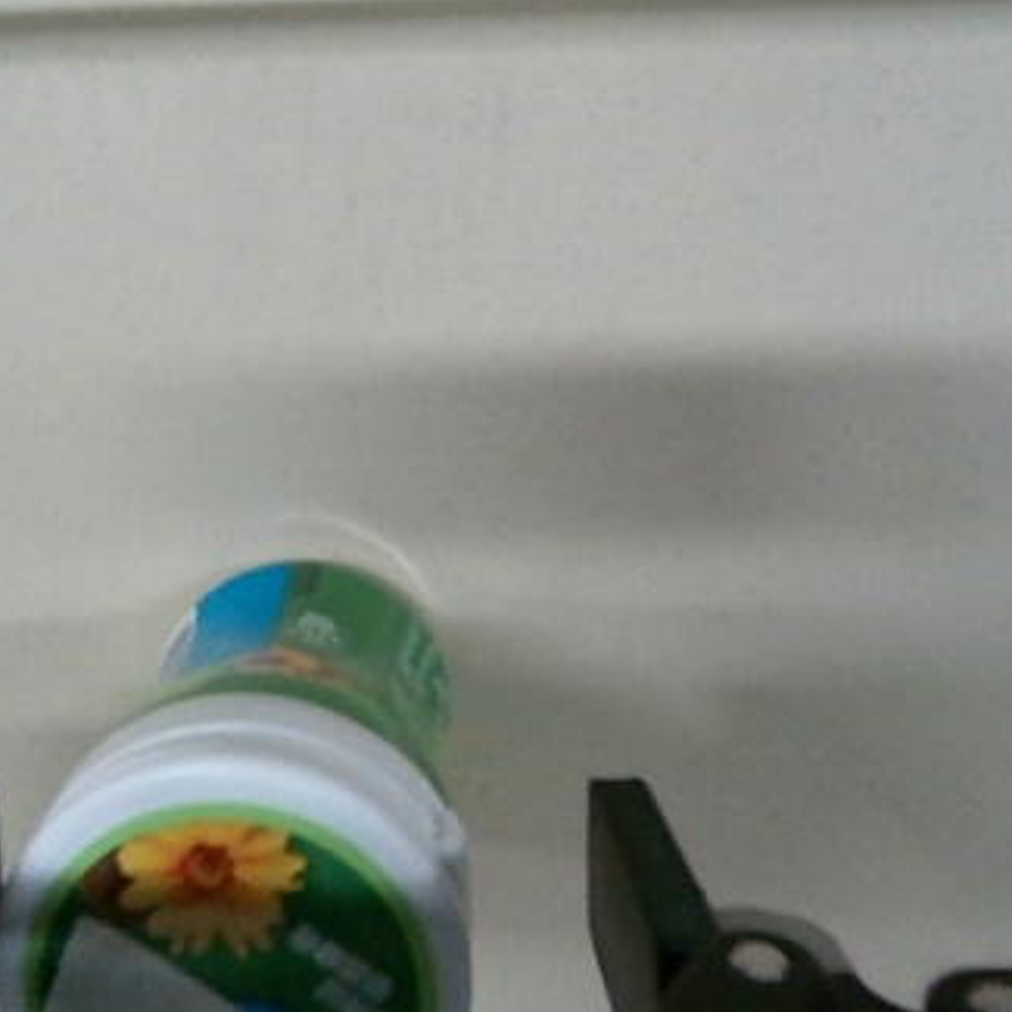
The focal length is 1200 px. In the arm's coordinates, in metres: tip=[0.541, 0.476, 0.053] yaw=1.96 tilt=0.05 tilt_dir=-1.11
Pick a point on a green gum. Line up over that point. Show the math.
Green gum: pixel (256, 907)
Where the gripper would land: (297, 806)
Offset right in the image ≈ -0.002 m
Offset up in the image ≈ 0.000 m
Image right, in the arm's axes = (cos(yaw), sin(yaw)) = (cos(1.96), sin(1.96)) = (-0.379, 0.925)
Image up, in the arm's axes = (-sin(yaw), cos(yaw)) = (-0.925, -0.379)
Move = offset right * image right + offset up * image up = -0.002 * (-0.379, 0.925) + 0.000 * (-0.925, -0.379) = (0.001, -0.002) m
Goal = tip + move = (0.541, 0.476) + (0.001, -0.002) = (0.542, 0.474) m
Distance to move = sqrt(0.001^2 + (-0.002)^2) = 0.002 m
Already lined up (within 0.02 m)? 0.002 < 0.02, so yes
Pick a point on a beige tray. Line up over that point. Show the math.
Beige tray: pixel (857, 269)
Where the gripper would land: (297, 806)
Offset right in the image ≈ 0.089 m
Offset up in the image ≈ 0.065 m
Image right, in the arm's axes = (cos(yaw), sin(yaw)) = (cos(1.96), sin(1.96)) = (-0.379, 0.925)
Image up, in the arm's axes = (-sin(yaw), cos(yaw)) = (-0.925, -0.379)
Move = offset right * image right + offset up * image up = 0.089 * (-0.379, 0.925) + 0.065 * (-0.925, -0.379) = (-0.094, 0.058) m
Goal = tip + move = (0.541, 0.476) + (-0.094, 0.058) = (0.447, 0.534) m
Distance to move = sqrt((-0.094)^2 + 0.058^2) = 0.110 m
Already lined up (within 0.02 m)? 0.110 >= 0.02, so no
